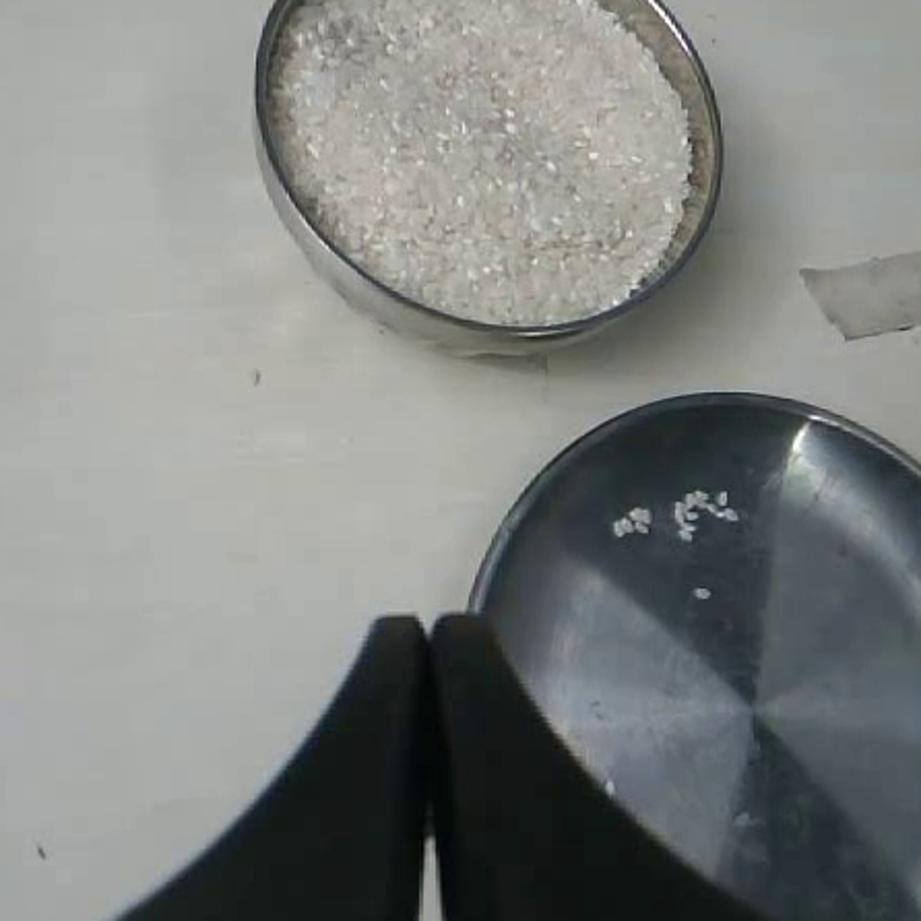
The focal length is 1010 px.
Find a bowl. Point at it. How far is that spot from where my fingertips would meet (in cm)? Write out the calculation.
Where the fingertips would meet: at (429, 694), depth ≈ 12.0 cm
Bowl: at (300, 191), depth ≈ 27.3 cm
Forward = object depth - fingertip depth = 27.3 - 12.0 = 15.3 cm
Right of the fingertips ≈ -3.3 cm
Down from the fingertips ≈ -9.4 cm
Distance = sqrt(forward^2 + right^2 + down^2) = sqrt(15.3^2 + (-3.3)^2 + (-9.4)^2) = 18.3 cm
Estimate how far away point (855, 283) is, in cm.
37.9
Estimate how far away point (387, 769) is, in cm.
8.2
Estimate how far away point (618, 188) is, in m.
0.30
